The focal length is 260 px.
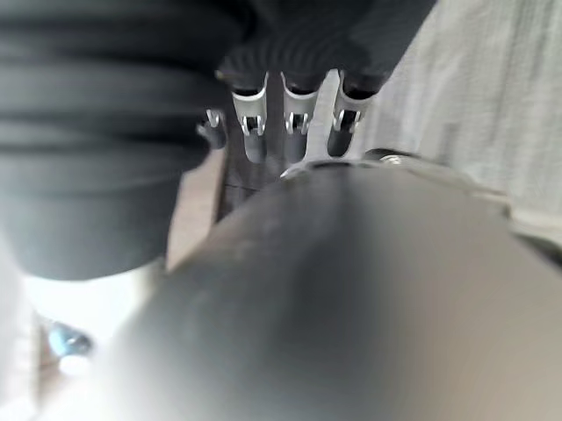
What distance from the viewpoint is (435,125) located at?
62.3 cm

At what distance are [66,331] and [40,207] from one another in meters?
0.082

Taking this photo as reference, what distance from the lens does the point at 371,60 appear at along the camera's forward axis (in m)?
0.076

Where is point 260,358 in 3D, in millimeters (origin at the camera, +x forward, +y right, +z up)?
(70, -4, -36)

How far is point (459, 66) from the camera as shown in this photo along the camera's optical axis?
58.5 centimetres

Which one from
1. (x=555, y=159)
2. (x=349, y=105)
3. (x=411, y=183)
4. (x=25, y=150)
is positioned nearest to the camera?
(x=25, y=150)

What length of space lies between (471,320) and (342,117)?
0.097 meters

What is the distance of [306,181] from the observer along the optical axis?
0.166 metres

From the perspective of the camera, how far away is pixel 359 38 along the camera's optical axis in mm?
67

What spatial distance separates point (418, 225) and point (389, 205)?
1.5cm

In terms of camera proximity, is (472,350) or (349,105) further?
(349,105)

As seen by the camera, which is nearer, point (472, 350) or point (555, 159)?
point (472, 350)

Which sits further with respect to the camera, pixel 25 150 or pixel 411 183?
pixel 411 183

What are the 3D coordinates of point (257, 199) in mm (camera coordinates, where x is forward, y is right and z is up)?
(154, -9, 12)

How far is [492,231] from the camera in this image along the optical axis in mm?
107

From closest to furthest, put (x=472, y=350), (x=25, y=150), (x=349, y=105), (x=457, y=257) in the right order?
1. (x=25, y=150)
2. (x=472, y=350)
3. (x=457, y=257)
4. (x=349, y=105)

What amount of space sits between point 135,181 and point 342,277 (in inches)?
2.75

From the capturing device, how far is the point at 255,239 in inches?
4.43

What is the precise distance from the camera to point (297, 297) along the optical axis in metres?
0.086

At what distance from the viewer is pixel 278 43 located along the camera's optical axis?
0.216ft

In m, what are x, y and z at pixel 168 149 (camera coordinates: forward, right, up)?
(0.061, -0.024, 0.017)

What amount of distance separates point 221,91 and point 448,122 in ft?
2.345

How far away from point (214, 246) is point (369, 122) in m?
0.695
